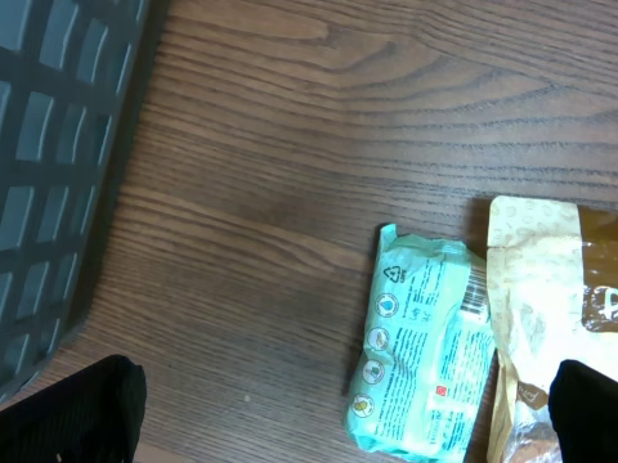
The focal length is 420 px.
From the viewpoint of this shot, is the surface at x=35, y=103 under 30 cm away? Yep.
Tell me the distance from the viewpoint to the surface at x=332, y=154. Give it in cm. 25 cm.
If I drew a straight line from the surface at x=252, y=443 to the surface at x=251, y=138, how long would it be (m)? 0.19 m.
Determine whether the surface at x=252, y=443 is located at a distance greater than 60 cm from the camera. Nope.
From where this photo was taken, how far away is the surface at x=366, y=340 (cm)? 23 cm.
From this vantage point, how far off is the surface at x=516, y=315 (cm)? 20 cm.
